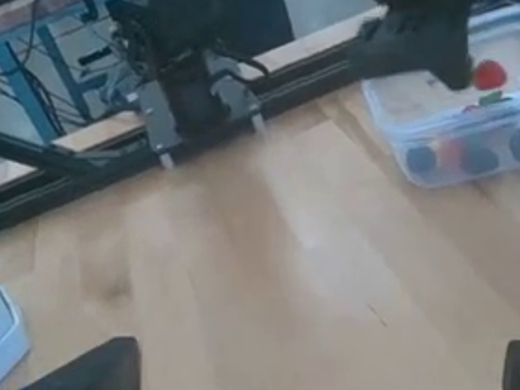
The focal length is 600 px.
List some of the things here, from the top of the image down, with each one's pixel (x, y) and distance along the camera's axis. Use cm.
blueberry: [422, 159]; 46.1 cm
blueberry: [478, 159]; 45.9 cm

